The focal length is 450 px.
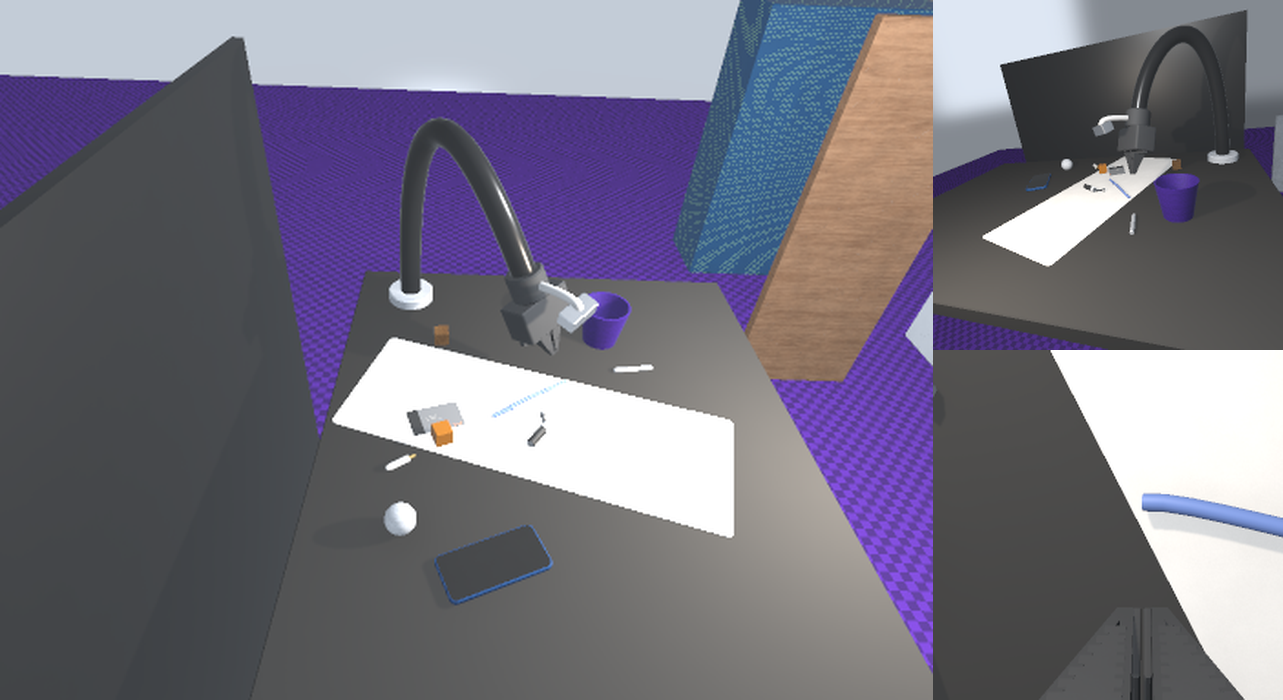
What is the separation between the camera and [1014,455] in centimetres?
18.8

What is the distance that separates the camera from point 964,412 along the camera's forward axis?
19.1 centimetres

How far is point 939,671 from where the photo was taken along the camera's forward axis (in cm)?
21.9

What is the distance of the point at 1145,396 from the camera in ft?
0.551

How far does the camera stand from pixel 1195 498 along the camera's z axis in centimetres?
16.9

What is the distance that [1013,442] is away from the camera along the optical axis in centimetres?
18.7

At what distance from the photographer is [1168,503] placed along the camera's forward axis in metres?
0.165

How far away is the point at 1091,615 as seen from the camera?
191mm

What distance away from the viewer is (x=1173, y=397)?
16.5 cm
